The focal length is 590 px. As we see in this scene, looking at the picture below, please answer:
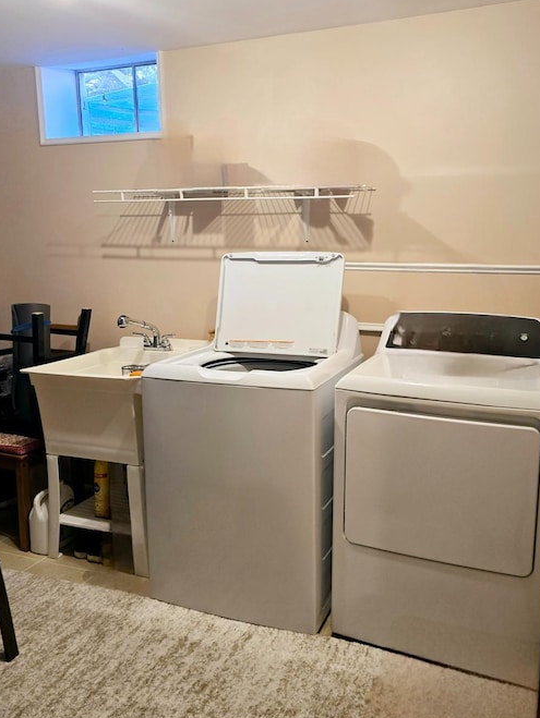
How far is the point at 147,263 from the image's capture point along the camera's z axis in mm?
3010

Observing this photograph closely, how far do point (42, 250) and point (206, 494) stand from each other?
1.93 meters

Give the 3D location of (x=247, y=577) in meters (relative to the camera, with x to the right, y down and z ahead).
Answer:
(-0.08, 0.75, 2.04)

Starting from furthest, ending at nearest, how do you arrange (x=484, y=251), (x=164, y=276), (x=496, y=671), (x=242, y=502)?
(x=164, y=276) → (x=484, y=251) → (x=242, y=502) → (x=496, y=671)

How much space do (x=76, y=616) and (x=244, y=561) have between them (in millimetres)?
635

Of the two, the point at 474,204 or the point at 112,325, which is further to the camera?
the point at 112,325

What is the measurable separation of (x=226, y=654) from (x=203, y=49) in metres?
2.51

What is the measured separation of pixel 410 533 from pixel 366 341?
1010 mm

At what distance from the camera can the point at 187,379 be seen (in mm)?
2001

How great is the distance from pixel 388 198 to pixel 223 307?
84 cm

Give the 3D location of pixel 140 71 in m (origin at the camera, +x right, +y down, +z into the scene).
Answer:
(-0.67, -1.48, 3.03)

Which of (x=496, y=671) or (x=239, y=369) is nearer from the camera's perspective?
(x=496, y=671)

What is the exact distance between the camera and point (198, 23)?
2.43 metres

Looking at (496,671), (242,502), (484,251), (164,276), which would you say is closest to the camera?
(496,671)

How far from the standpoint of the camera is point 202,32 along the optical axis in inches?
99.5

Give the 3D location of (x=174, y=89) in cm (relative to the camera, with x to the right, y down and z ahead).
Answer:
(-45, -128, 280)

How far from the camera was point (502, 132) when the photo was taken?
2.25 m

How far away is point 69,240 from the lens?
319cm

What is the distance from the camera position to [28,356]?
2746mm

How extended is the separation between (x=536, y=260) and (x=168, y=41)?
1.87 metres

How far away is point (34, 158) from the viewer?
3.20 metres

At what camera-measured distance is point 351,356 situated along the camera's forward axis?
2272 mm

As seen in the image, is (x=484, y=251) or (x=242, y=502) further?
(x=484, y=251)
